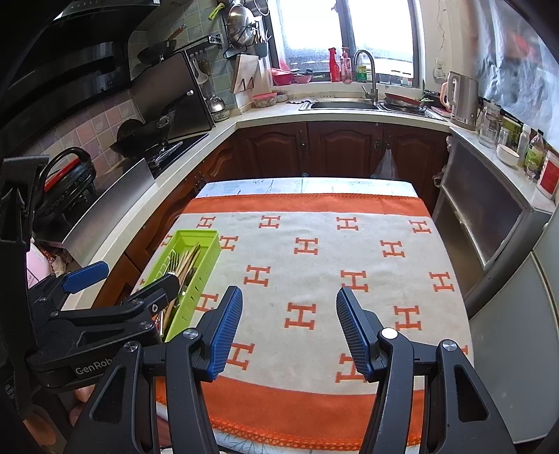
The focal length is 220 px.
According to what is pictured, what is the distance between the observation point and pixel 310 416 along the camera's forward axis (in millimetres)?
211

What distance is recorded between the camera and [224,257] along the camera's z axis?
43.5 cm

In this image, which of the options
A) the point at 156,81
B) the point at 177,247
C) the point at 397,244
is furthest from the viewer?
the point at 156,81

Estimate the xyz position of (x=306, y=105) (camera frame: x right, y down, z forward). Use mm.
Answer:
(100, -749, 1026)

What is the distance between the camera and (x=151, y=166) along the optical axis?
61.1cm

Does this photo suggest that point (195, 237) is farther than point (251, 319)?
Yes

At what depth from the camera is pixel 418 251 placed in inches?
14.93

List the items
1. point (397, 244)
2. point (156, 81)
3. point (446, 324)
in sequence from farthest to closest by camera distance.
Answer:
point (156, 81)
point (397, 244)
point (446, 324)

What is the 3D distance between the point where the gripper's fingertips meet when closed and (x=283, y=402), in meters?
0.211

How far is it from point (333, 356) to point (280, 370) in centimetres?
7.8

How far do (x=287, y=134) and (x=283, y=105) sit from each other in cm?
34.0

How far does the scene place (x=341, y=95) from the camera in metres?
1.194

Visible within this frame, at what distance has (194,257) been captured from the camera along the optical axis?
43.1cm

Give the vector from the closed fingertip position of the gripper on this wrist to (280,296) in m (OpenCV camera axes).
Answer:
(-0.016, 0.060, 0.227)

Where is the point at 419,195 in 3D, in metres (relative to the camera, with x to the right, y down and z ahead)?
(0.745, -0.252, 1.045)

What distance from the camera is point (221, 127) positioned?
898 millimetres

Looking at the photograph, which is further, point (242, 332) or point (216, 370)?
point (242, 332)

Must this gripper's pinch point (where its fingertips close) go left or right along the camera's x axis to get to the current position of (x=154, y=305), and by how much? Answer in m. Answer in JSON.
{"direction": "left", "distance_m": 0.083}

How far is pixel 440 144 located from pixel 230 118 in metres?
1.155

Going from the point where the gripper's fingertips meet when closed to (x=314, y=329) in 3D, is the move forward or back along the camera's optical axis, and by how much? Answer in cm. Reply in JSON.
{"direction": "forward", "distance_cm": 17.8}

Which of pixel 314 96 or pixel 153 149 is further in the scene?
pixel 314 96

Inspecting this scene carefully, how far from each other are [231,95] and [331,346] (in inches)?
49.99

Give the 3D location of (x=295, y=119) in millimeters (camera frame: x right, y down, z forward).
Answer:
(28, -567, 899)

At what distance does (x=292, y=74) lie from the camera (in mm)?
1166

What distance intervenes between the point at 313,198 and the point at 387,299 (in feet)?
1.040

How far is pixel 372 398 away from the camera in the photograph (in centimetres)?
21.5

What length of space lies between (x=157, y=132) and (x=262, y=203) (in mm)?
547
